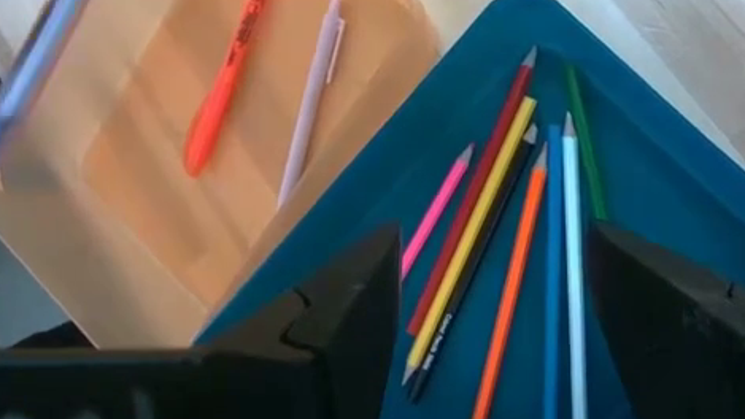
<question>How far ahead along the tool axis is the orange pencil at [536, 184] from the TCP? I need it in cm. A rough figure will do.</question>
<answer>15 centimetres.</answer>
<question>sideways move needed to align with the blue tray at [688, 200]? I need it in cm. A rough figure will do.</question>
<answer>Right 11 centimetres.</answer>
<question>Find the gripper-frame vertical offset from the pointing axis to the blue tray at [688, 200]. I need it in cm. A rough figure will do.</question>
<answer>Down 6 centimetres.</answer>
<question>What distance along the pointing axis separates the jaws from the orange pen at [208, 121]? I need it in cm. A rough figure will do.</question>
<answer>22 centimetres.</answer>
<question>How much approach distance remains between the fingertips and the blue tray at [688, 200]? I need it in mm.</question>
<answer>133 millimetres.</answer>
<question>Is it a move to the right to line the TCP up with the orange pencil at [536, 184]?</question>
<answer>Yes.</answer>
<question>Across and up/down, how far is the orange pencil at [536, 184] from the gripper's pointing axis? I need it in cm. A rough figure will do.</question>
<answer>Right 4 centimetres, down 5 centimetres.</answer>
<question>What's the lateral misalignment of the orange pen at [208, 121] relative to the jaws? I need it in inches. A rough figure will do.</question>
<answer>Left 6 inches.</answer>
